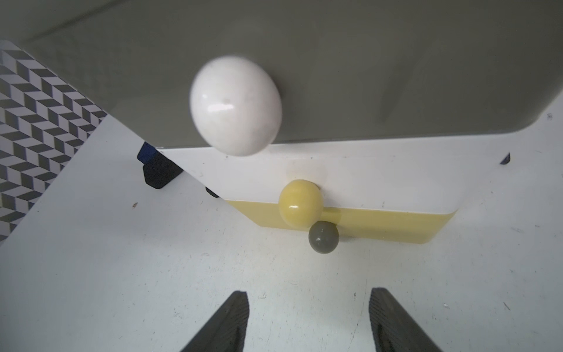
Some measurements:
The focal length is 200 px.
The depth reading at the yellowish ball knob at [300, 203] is 117 mm.
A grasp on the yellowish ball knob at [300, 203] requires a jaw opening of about 28 mm.
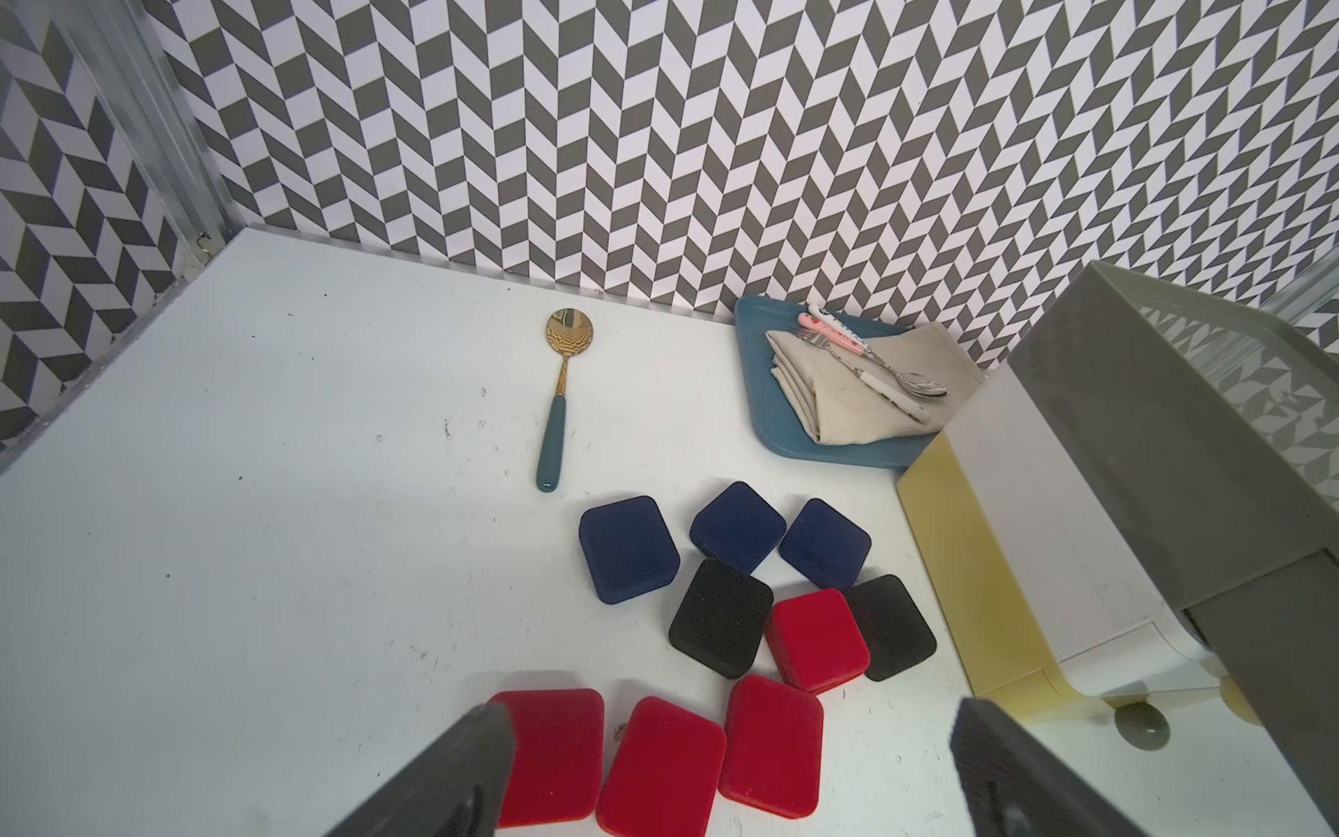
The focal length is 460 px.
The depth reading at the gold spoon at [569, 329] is 452 mm.
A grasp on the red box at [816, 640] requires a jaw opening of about 61 mm.
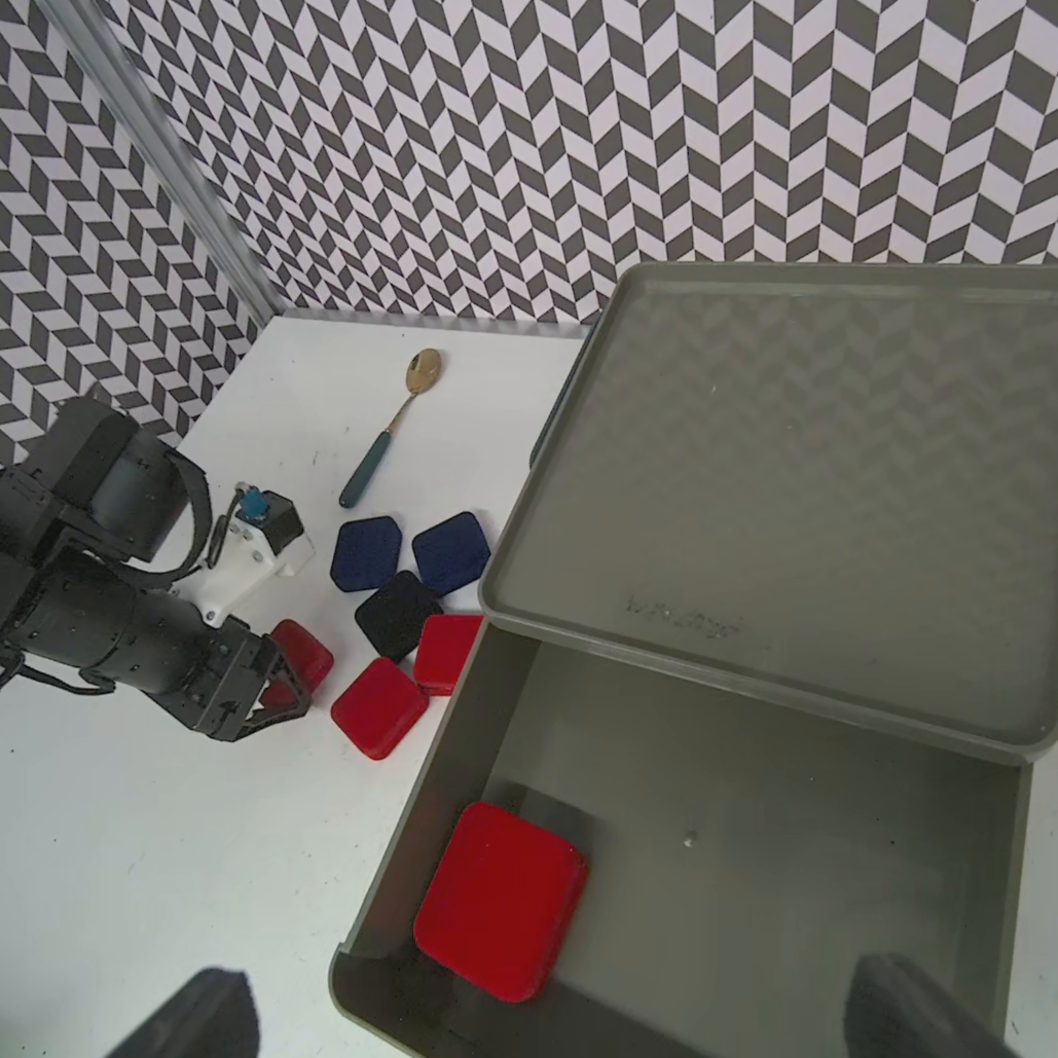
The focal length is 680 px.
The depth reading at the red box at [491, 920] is 259 mm.
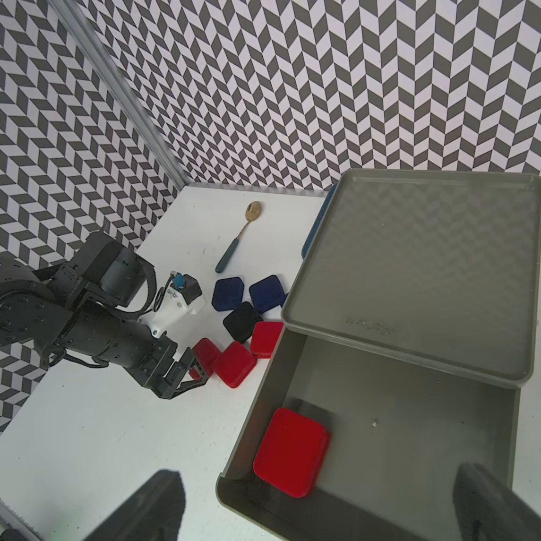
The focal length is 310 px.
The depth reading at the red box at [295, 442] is 274 mm.
